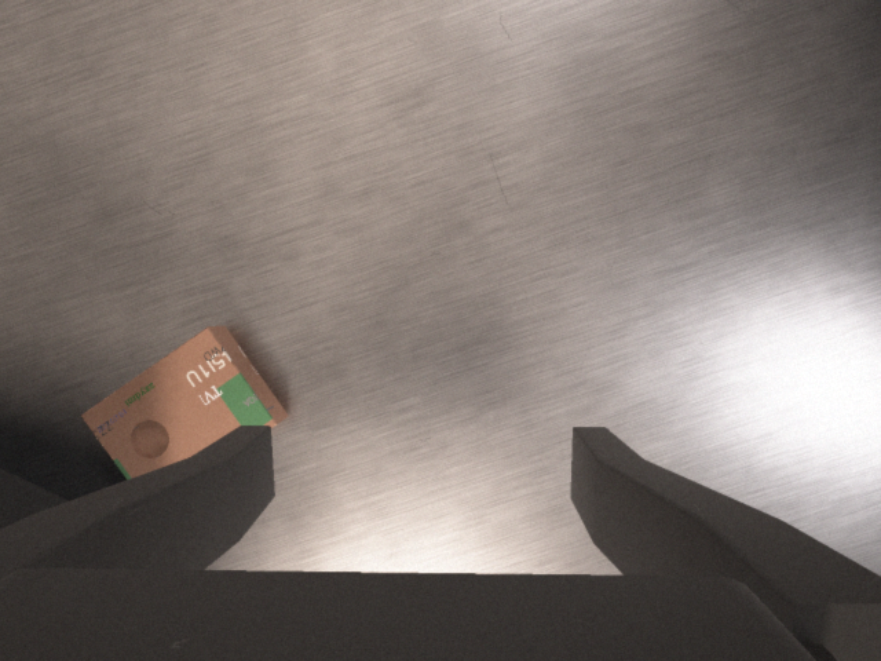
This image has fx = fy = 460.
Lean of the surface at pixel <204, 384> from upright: 90°
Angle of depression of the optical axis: 88°
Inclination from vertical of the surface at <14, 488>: 0°
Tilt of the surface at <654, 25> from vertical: 90°
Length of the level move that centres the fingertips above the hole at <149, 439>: 5 inches
